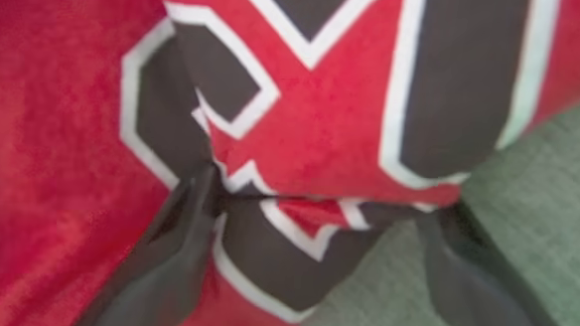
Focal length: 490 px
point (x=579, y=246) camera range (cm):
7.1
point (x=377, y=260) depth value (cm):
8.4
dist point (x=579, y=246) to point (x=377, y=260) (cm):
3.1
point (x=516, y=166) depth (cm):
7.3
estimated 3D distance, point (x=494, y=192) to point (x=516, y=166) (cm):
0.5
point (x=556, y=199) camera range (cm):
7.0
